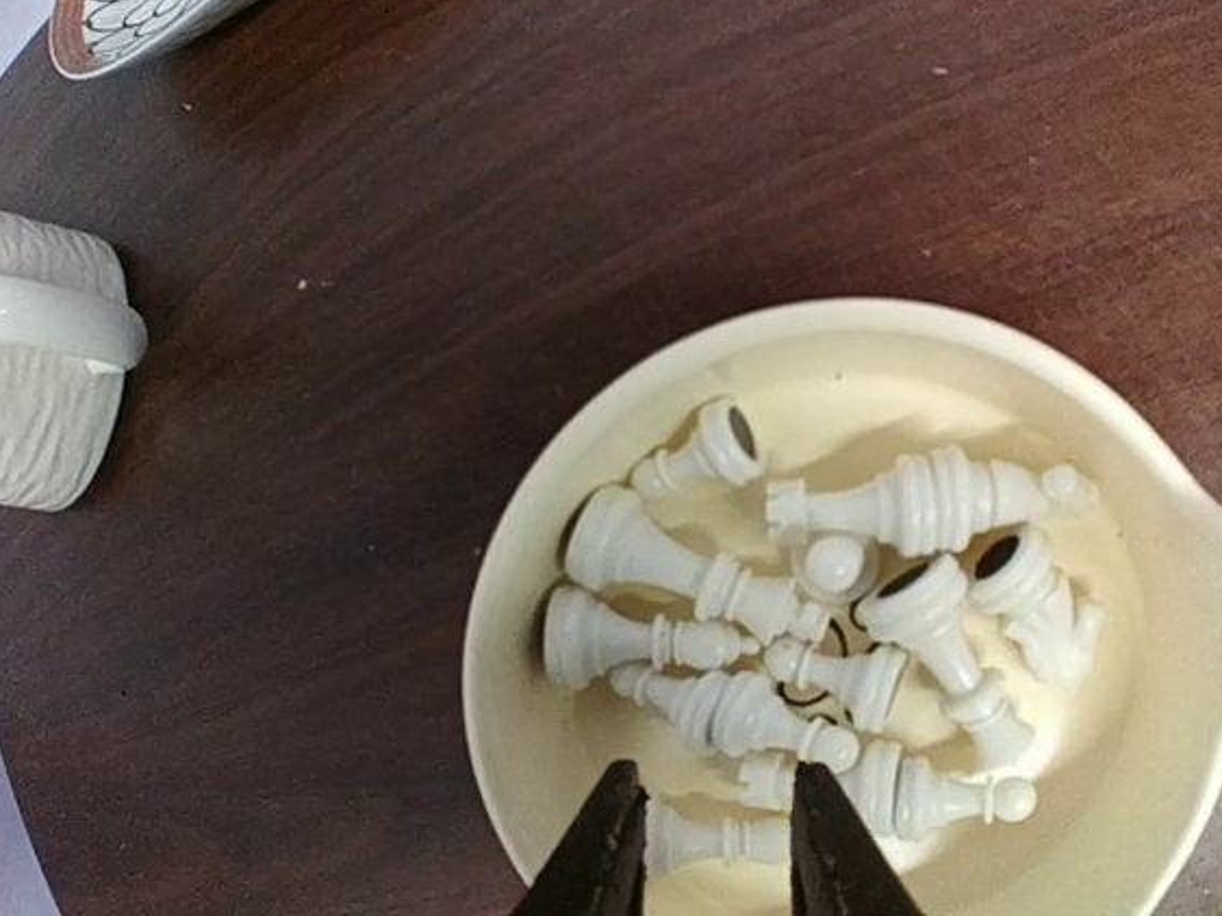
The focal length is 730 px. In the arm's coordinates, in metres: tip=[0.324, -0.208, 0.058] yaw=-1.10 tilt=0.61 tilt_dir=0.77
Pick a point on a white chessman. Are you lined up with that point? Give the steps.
White chessman: at (617, 548)
Where the gripper would land, going straight down: (748, 746)
Offset right in the image ≈ -0.023 m
Offset up in the image ≈ 0.034 m
Image right, in the arm's axes = (cos(yaw), sin(yaw)) = (cos(-1.10), sin(-1.10)) = (0.454, -0.891)
Image up, in the arm's axes = (-sin(yaw), cos(yaw)) = (0.891, 0.454)
Move = offset right × image right + offset up × image up = -0.023 × (0.454, -0.891) + 0.034 × (0.891, 0.454) = (0.020, 0.036) m
Goal = tip + move = (0.324, -0.208) + (0.020, 0.036) = (0.344, -0.172) m
Distance to move = √(0.020² + 0.036²) = 0.041 m
Lined up (within 0.02 m)? 0.041 ≥ 0.02, so no
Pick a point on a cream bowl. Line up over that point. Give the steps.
Cream bowl: at (845, 385)
Where the gripper would land, going straight down: (748, 746)
Offset right in the image ≈ 0.017 m
Offset up in the image ≈ 0.063 m
Image right, in the arm's axes = (cos(yaw), sin(yaw)) = (cos(-1.10), sin(-1.10)) = (0.454, -0.891)
Image up, in the arm's axes = (-sin(yaw), cos(yaw)) = (0.891, 0.454)
Move = offset right × image right + offset up × image up = 0.017 × (0.454, -0.891) + 0.063 × (0.891, 0.454) = (0.064, 0.013) m
Goal = tip + move = (0.324, -0.208) + (0.064, 0.013) = (0.388, -0.195) m
Distance to move = √(0.064² + 0.013²) = 0.065 m
Lined up already (within 0.02 m)? 0.065 ≥ 0.02, so no
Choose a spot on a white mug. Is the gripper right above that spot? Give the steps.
White mug: at (81, 328)
Where the gripper would land, going straight down: (748, 746)
Offset right in the image ≈ -0.170 m
Offset up in the image ≈ 0.081 m
Image right, in the arm's axes = (cos(yaw), sin(yaw)) = (cos(-1.10), sin(-1.10)) = (0.454, -0.891)
Image up, in the arm's axes = (-sin(yaw), cos(yaw)) = (0.891, 0.454)
Move = offset right × image right + offset up × image up = -0.170 × (0.454, -0.891) + 0.081 × (0.891, 0.454) = (-0.005, 0.188) m
Goal = tip + move = (0.324, -0.208) + (-0.005, 0.188) = (0.319, -0.020) m
Distance to move = √((-0.005)² + 0.188²) = 0.188 m
Lined up (within 0.02 m)? 0.188 ≥ 0.02, so no
